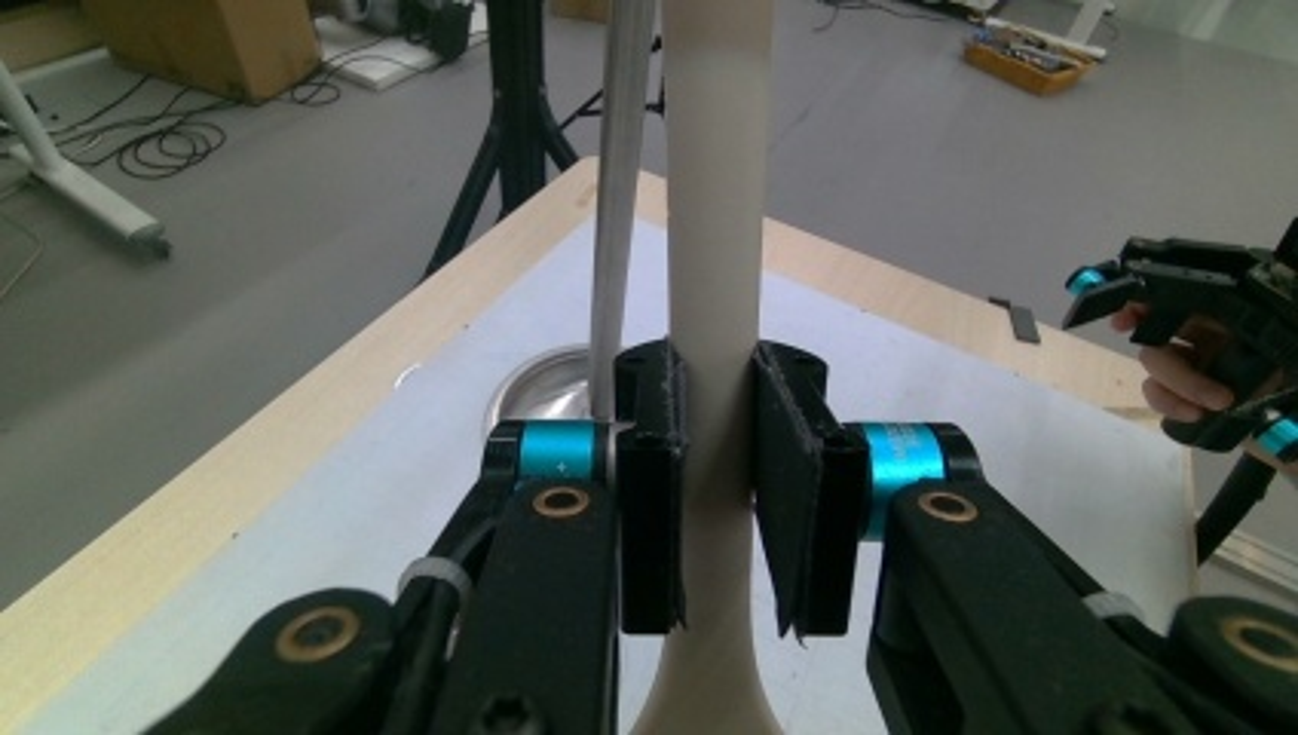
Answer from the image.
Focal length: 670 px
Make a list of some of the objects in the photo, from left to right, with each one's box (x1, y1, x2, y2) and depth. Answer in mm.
- cardboard box: [83, 0, 318, 101]; 1813 mm
- black tripod: [422, 0, 579, 279]; 1327 mm
- silver metal bowl: [484, 346, 591, 435]; 463 mm
- metal rod: [588, 0, 655, 420]; 254 mm

